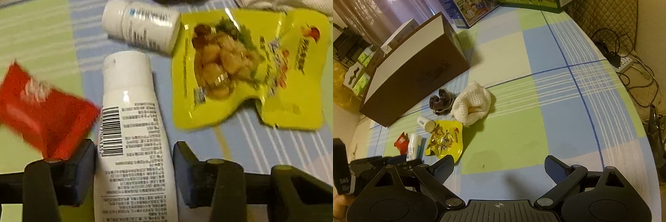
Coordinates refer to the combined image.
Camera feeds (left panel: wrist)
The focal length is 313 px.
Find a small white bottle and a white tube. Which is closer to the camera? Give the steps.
Small white bottle: at (144, 24), depth ≈ 18.7 cm
White tube: at (129, 137), depth ≈ 14.6 cm
Comparison: 14.6 < 18.7
Closer to the camera: white tube
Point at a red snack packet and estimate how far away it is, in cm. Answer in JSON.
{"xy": [37, 110], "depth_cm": 15.7}
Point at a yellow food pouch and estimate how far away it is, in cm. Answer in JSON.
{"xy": [252, 75], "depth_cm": 17.5}
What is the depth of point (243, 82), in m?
0.18
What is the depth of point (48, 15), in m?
0.22
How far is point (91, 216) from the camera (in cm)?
15.0
